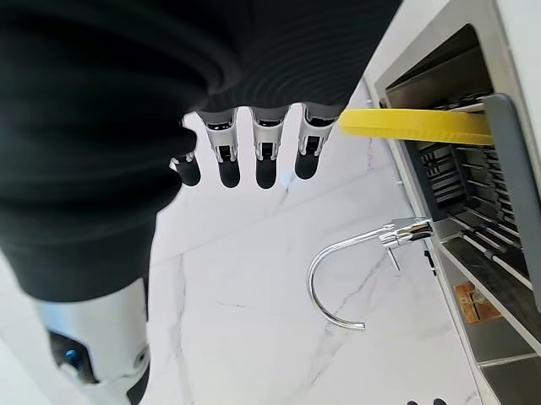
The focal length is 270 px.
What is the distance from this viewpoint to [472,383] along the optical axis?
2.451ft

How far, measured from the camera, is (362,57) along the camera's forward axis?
0.08m

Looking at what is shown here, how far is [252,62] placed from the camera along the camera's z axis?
2.78 inches

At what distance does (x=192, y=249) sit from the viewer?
2.750 ft

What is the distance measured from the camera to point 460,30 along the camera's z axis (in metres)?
0.20

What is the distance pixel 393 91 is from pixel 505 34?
0.32 metres

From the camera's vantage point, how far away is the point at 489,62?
0.18 m

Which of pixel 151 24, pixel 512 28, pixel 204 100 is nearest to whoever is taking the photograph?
pixel 151 24

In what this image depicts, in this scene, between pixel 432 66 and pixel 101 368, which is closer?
pixel 101 368

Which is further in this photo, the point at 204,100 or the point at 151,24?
the point at 204,100

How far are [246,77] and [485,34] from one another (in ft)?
0.66

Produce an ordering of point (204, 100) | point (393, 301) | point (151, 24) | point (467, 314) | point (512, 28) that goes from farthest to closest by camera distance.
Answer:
point (393, 301) > point (467, 314) > point (512, 28) > point (204, 100) > point (151, 24)

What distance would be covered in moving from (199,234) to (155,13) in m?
0.80

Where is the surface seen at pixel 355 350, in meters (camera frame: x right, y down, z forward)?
(0.292, 0.404, 0.805)

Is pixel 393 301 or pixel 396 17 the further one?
pixel 393 301

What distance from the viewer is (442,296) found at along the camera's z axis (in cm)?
69.6

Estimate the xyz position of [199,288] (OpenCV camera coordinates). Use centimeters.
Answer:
(-19.4, 23.9, 87.4)

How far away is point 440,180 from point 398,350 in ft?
1.77

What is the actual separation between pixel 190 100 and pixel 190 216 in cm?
77.2

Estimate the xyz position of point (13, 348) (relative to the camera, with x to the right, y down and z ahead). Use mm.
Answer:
(-846, 455, 911)

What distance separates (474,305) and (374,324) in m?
0.26

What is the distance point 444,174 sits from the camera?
0.48 metres

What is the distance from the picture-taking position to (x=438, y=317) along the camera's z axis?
0.72 metres
